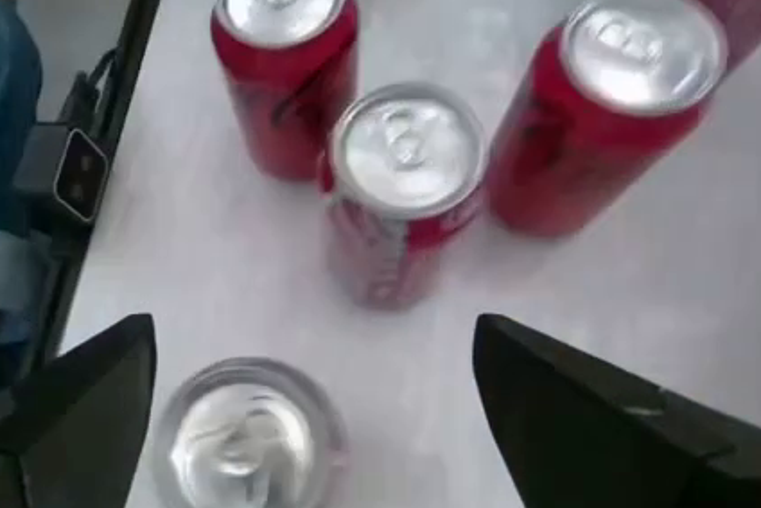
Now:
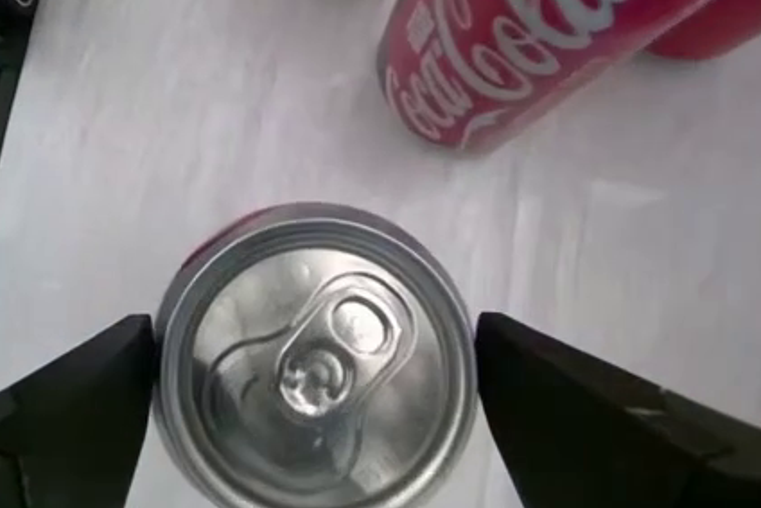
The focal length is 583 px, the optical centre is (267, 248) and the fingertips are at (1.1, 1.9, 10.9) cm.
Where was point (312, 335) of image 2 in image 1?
[237, 432]
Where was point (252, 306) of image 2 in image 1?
[205, 416]
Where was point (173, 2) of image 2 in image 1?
[187, 211]
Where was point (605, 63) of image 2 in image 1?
[428, 263]
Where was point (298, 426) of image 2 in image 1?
[231, 482]
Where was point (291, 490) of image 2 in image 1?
out of view
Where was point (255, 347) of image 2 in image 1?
[207, 438]
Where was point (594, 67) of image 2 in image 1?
[420, 265]
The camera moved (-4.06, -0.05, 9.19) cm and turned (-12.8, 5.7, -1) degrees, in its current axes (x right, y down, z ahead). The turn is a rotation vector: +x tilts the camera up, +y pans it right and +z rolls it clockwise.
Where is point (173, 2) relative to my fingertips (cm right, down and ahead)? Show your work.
In image 1: (187, 211)
Lens distortion: small
Without the rotation = (187, 211) rotated by (12.8, -5.7, 1) degrees = (124, 72)
Shift in y = 72 - 2 = 70 px
Pixels from centre = 72 - 248 = -176 px
Depth = (focal length * move down - pixels from centre * move ahead) / shift = (583 * (-0.05) - (-176) * 9.19) / 70 = (-29.15 - (-1617.44)) / 70 = 1588.29 / 70 = 22.7 cm
Right of the camera = (x - centre x) * depth / focal length = (173 - 267) * 22.7 / 583 = -3.7 cm
Down from the camera = (y - centre y) * depth / focal length = (2 - 248) * 22.7 / 583 = -9.6 cm
Offset = (right, down, depth) - fingertips = (-3.7, -9.6, 22.7) - (1.1, 1.9, 10.9) = (-4.8, -11.5, 11.8) cm
Is that point where the fingertips would close? no
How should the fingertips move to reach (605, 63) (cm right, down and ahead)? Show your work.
In image 1: (428, 263)
Lens distortion: small
Without the rotation = (428, 263) rotated by (12.8, -5.7, 1) degrees = (370, 135)
Shift in x = 370 - 605 = -235 px
Pixels from centre = 370 - 267 = 103 px
Depth = (focal length * move right - pixels from centre * move ahead) / shift = (583 * (-4.06) - 103 * 9.19) / (-235) = (-2366.98 - 946.57) / (-235) = -3313.55 / (-235) = 14.1 cm
Right of the camera = (x - centre x) * depth / focal length = (605 - 267) * 14.1 / 583 = 8.2 cm
Down from the camera = (y - centre y) * depth / focal length = (63 - 248) * 14.1 / 583 = -4.5 cm
Offset = (right, down, depth) - fingertips = (8.2, -4.5, 14.1) - (1.1, 1.9, 10.9) = (7.1, -6.4, 3.2) cm
Is that point where the fingertips would close? no
